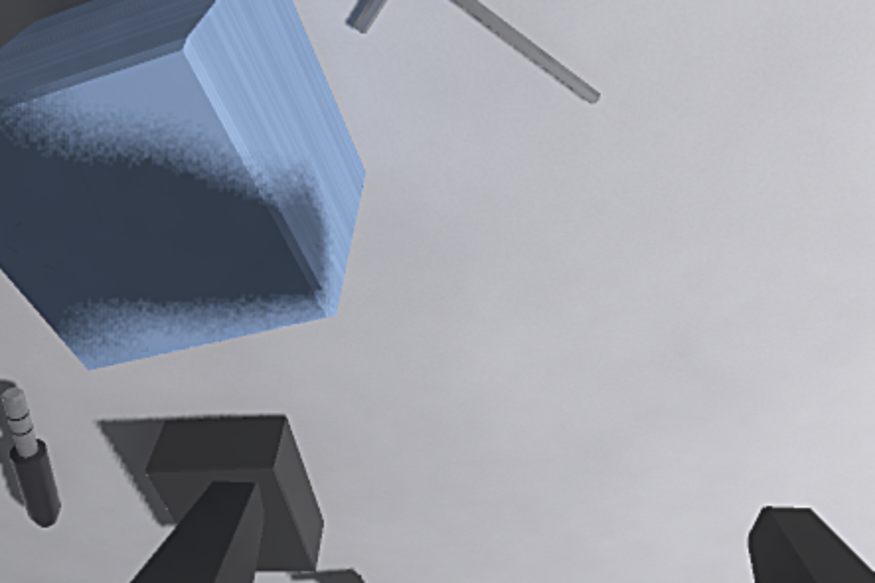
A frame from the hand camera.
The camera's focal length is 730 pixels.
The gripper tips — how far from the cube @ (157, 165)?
7.7 centimeters

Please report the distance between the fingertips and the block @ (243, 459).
15.0 centimeters

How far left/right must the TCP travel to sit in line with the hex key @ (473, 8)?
left by 0.5 centimeters

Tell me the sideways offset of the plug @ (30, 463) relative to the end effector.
left by 14.9 centimeters

